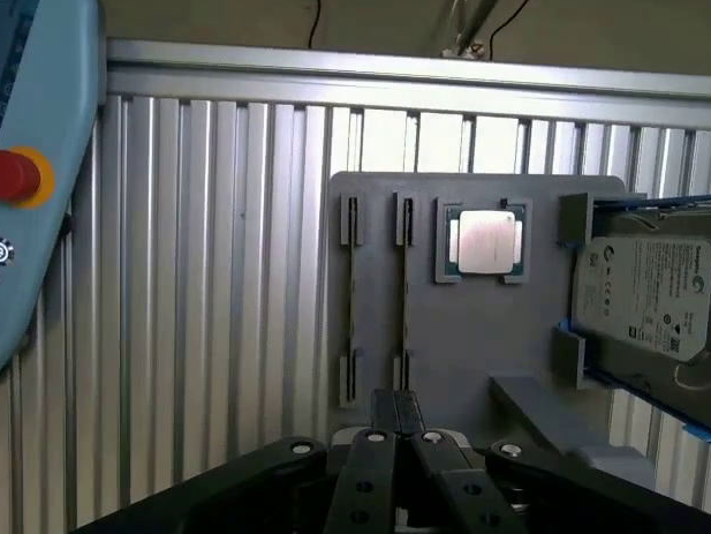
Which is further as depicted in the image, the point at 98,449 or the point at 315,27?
the point at 315,27

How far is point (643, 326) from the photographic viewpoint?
243 millimetres

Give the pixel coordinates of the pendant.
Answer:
[33,164]

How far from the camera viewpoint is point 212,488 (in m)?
0.09

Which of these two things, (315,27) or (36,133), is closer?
(36,133)

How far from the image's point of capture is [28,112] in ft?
0.89

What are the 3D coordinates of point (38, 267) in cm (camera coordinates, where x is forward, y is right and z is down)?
(28.3, -20.0, 0.0)

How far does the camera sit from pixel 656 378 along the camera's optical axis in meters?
0.23

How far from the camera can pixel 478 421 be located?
32.8 centimetres

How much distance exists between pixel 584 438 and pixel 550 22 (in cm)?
121.5

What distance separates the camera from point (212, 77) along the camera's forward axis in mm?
314

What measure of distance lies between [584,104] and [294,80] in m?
0.21

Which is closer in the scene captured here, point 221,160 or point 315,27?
point 221,160

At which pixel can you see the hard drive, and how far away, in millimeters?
[645, 294], 241 millimeters

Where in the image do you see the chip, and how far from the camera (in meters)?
(486, 240), 0.305 meters

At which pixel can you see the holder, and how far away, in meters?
[471,347], 0.323 meters

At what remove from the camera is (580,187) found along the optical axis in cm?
31.7

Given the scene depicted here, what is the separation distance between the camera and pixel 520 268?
1.015 feet

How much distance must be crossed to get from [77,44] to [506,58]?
43.29 inches

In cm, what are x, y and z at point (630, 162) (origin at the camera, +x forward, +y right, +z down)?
(33.0, 20.2, -7.7)
